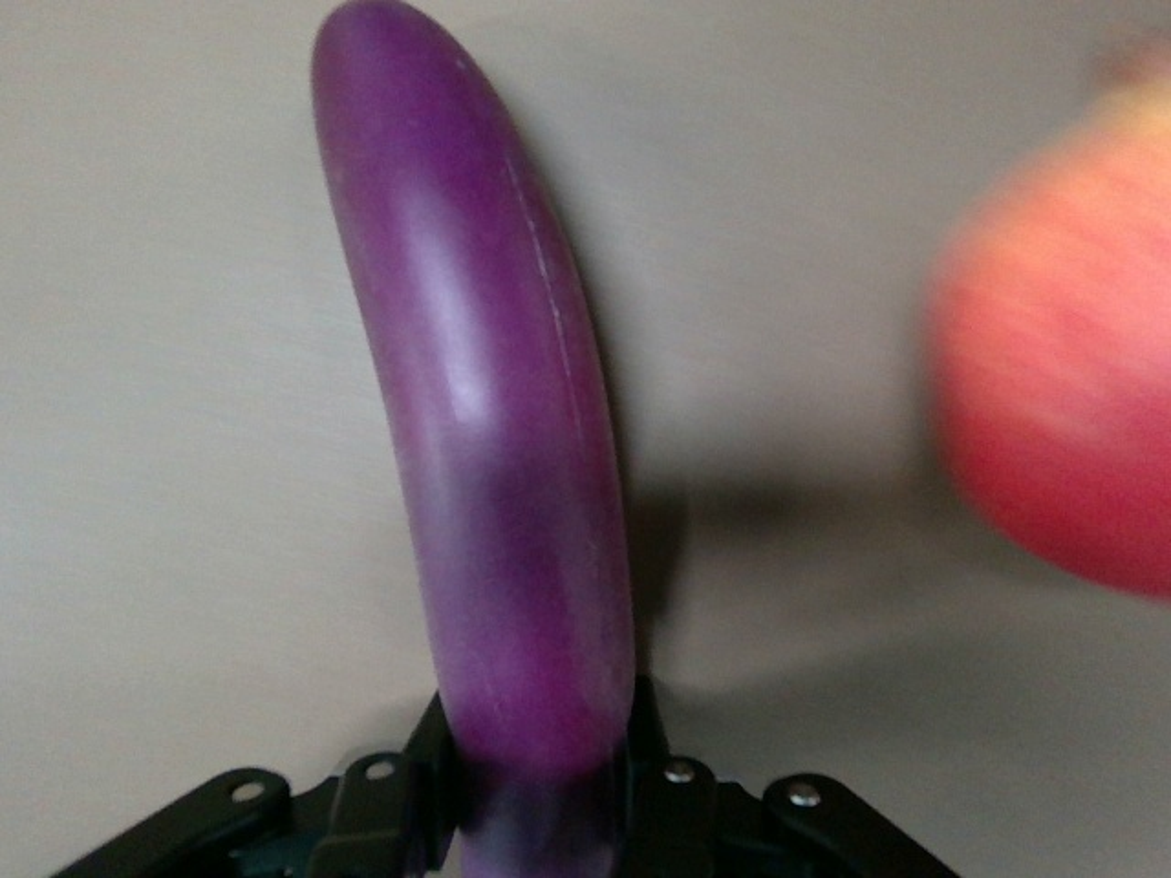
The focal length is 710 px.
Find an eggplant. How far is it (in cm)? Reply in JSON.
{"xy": [472, 306], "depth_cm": 10.0}
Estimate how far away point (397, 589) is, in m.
0.16
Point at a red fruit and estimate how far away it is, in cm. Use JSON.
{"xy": [1051, 306], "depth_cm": 10.0}
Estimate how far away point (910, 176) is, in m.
0.14
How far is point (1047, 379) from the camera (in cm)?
10.1
